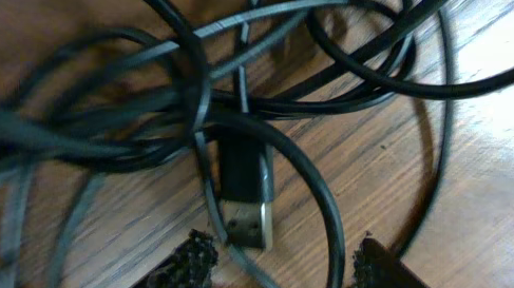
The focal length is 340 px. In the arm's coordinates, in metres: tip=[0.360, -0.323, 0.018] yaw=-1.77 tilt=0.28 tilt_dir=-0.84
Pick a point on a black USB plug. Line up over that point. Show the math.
Black USB plug: at (246, 160)
Spot straight below the gripper: (276, 215)
Gap right in the image: about -0.010 m
Gap up in the image: about 0.023 m
Image right, in the arm's axes = (cos(yaw), sin(yaw)) = (cos(-1.77), sin(-1.77)) = (-0.198, -0.980)
Image up, in the arm's axes = (-sin(yaw), cos(yaw)) = (0.980, -0.198)
Move = gap right * image right + gap up * image up = -0.010 * (-0.198, -0.980) + 0.023 * (0.980, -0.198) = (0.025, 0.005) m
Target = tip + move = (0.360, -0.323) + (0.025, 0.005) = (0.385, -0.318) m
Length of the move = sqrt(0.025^2 + 0.005^2) = 0.025 m
Lined up before the move (within 0.02 m)? 0.025 >= 0.02, so no
